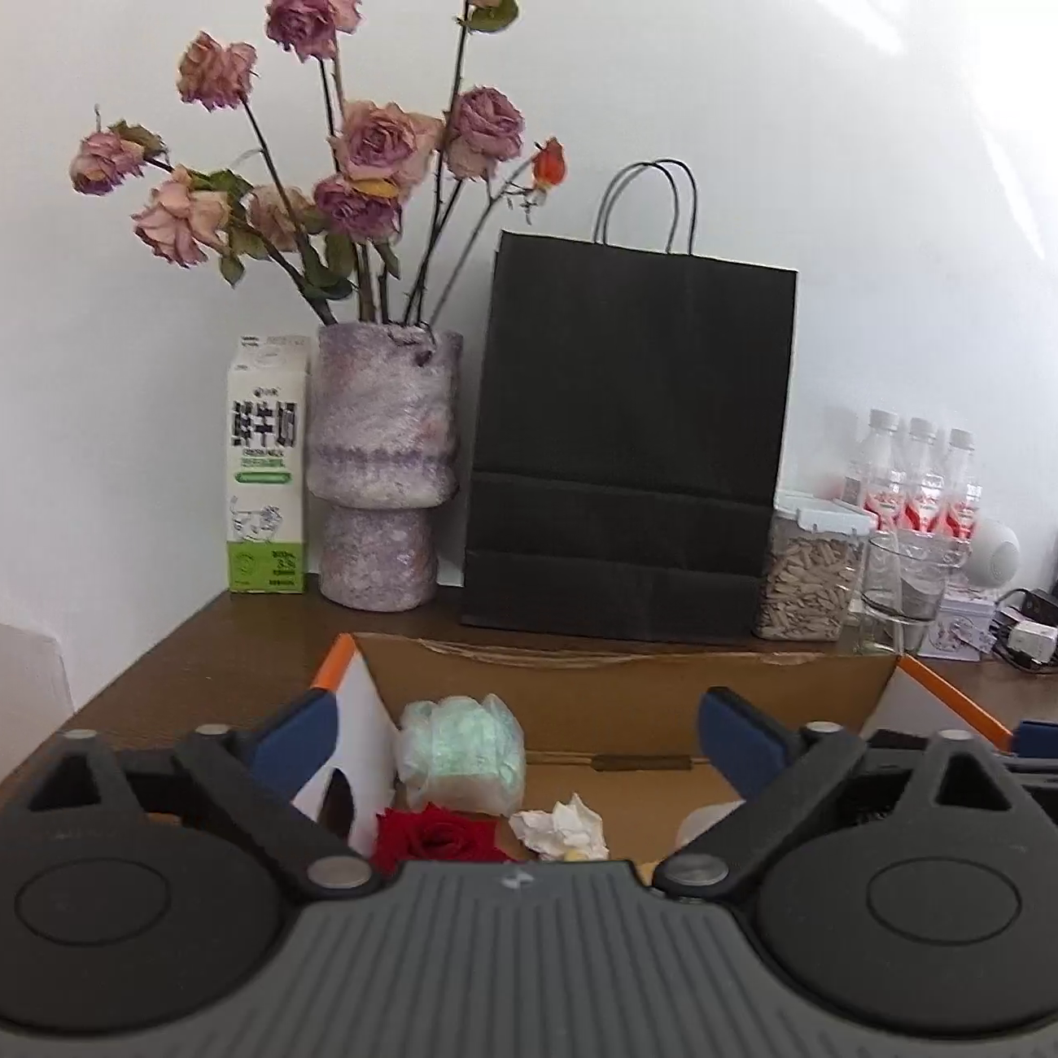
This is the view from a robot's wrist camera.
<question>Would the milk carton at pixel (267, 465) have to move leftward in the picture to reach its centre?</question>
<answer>No.</answer>
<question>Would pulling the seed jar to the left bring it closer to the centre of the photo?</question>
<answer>Yes.</answer>
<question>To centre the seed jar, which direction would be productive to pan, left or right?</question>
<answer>Right.</answer>
